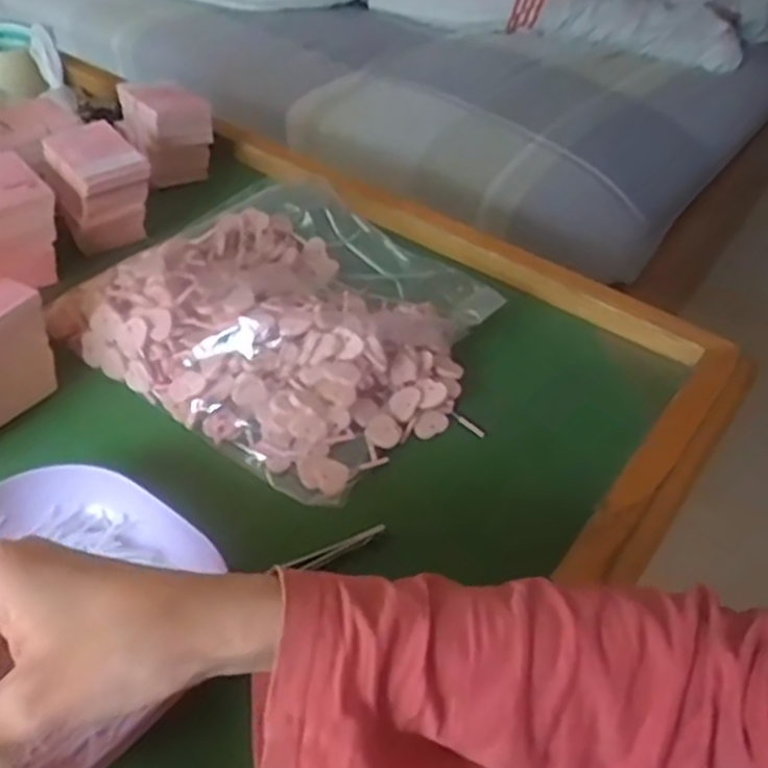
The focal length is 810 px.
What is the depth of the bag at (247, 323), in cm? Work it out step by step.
Edges: (154, 245), (441, 433)
True size ≈ 22.1 cm
Apparent size = √((441 - 154)² + (433 - 245)²) = 343 px
Distance = focal length · true size / apparent size = 810 · 22.1 / 343 = 52.2 cm
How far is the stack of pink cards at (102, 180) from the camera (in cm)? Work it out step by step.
Edges: (96, 121), (96, 253)
True size ≈ 9.6 cm
Apparent size = 253 - 121 = 132 px
Distance = focal length · true size / apparent size = 810 · 9.6 / 132 = 58.9 cm
